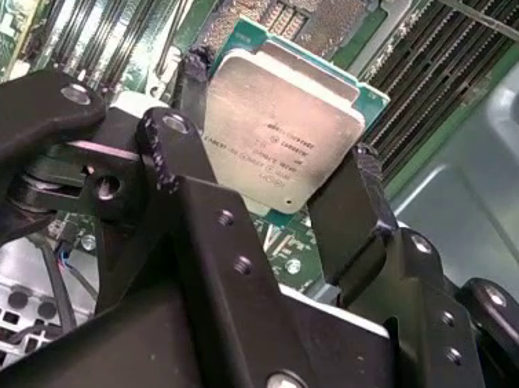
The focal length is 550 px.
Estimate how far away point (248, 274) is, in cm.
7.8
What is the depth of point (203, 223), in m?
0.083
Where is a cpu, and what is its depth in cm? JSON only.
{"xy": [278, 139], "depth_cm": 15.1}
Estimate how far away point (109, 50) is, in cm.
20.9
